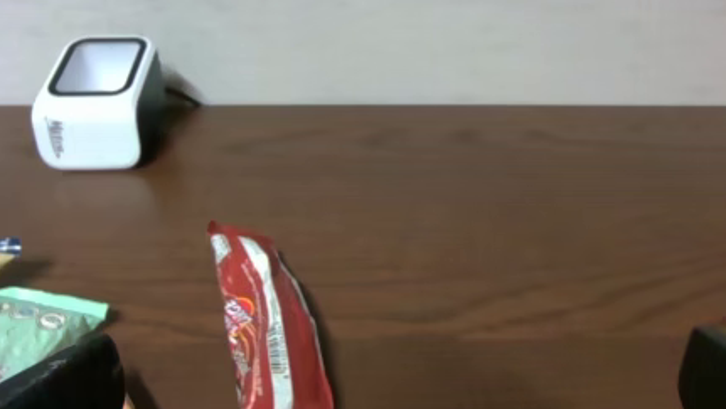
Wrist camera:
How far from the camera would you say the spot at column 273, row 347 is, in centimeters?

27.7 centimeters or so.

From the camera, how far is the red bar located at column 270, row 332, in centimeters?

The red bar located at column 270, row 332 sits about 28.5 centimeters away.

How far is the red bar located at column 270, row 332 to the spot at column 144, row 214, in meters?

roughly 0.192 meters

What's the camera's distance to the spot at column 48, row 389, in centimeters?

8.0 centimeters or so.

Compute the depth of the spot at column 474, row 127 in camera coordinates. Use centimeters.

Somewhere near 54.0 centimeters.

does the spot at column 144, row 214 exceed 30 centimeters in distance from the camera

Yes

